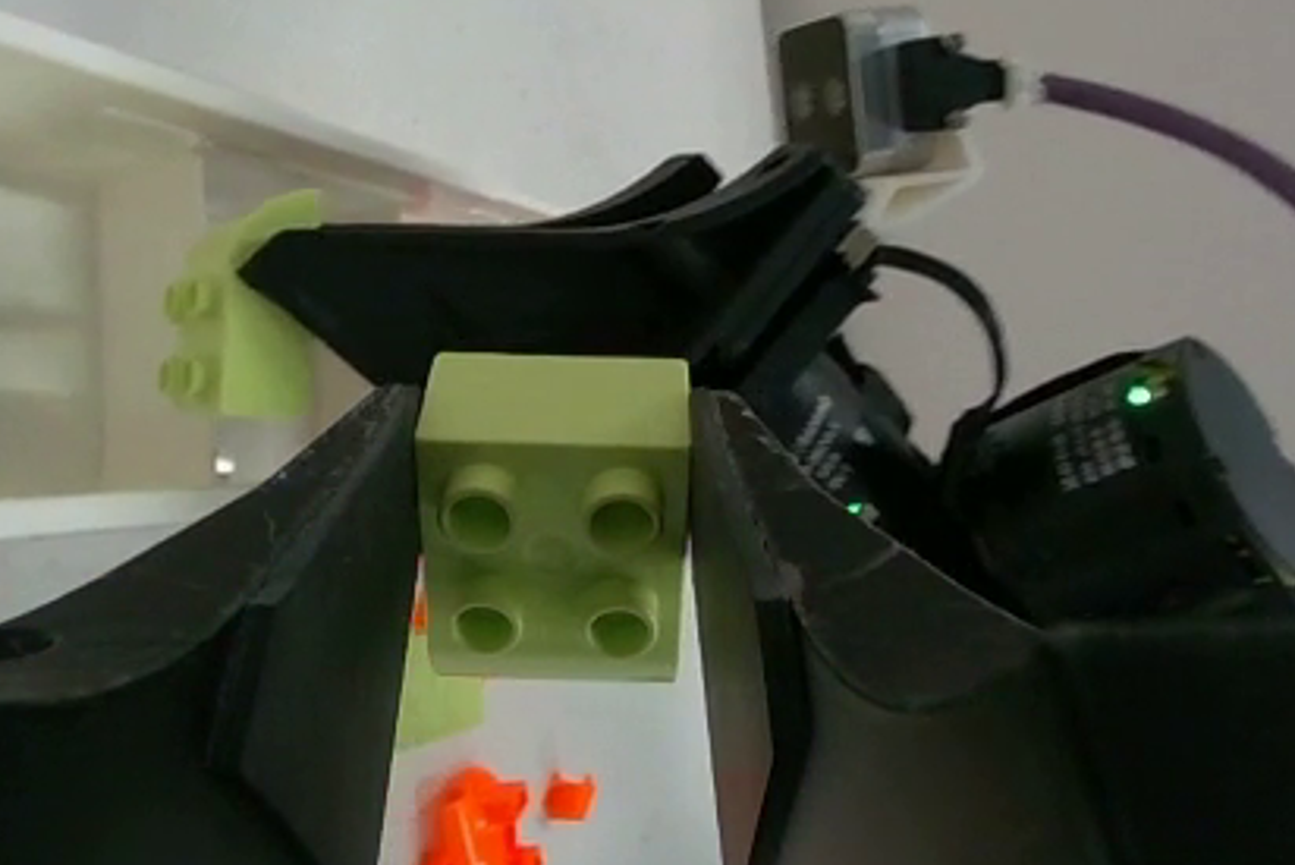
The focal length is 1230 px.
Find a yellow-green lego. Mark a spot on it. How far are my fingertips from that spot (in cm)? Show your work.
Where the fingertips would meet: at (574, 416), depth ≈ 14.9 cm
Yellow-green lego: at (548, 460), depth ≈ 14.0 cm
Ahead = object depth − fingertip depth = 14.0 − 14.9 = -0.9 cm
Right of the fingertips ≈ -0.3 cm
Down from the fingertips ≈ 0.4 cm
Straight-line distance = √(ahead² + right² + down²) = √((-0.9)² + (-0.3)² + 0.4²) = 1.0 cm
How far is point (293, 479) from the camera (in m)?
0.11
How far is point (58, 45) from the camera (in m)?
0.25
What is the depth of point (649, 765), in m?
0.56
